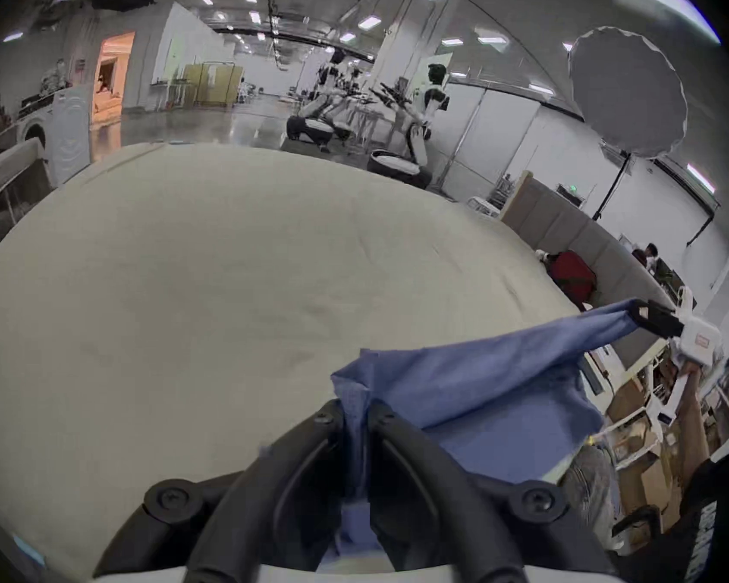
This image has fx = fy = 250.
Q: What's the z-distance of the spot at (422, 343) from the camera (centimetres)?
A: 33.1
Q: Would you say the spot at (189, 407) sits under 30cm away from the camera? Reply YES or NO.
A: YES
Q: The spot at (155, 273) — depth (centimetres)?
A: 25.2
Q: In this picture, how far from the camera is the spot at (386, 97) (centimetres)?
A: 204.3
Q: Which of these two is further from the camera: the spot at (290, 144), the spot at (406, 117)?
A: spot at (290, 144)
